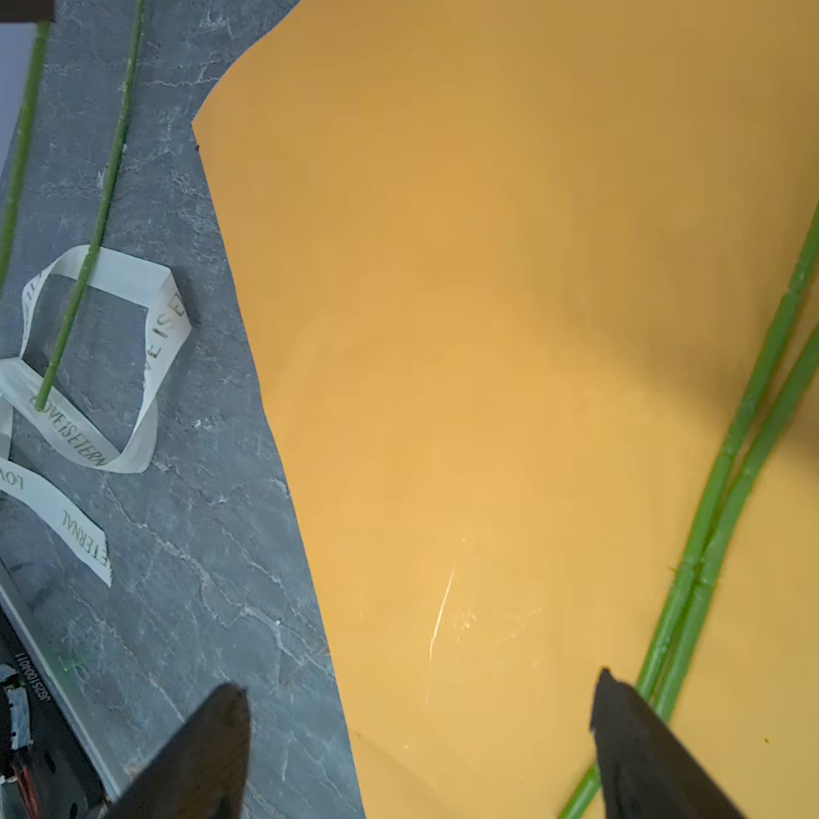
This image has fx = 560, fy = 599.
Prompt: How far is the stem at <113, 167> from the end effector fingertips?
1) 39.2 centimetres
2) 11.0 centimetres
3) 20.7 centimetres
4) 74.2 centimetres
Response: 1)

Prompt: Follow the gripper's pointing line: does it get within 4.4 centimetres of the paper at <519, 146>?
1) Yes
2) No
Response: 2)

Prompt: How far must the jaws travel forward to reach the level of the paper at <519, 146>?
1) 8.5 centimetres
2) 4.1 centimetres
3) 17.7 centimetres
Response: 3)

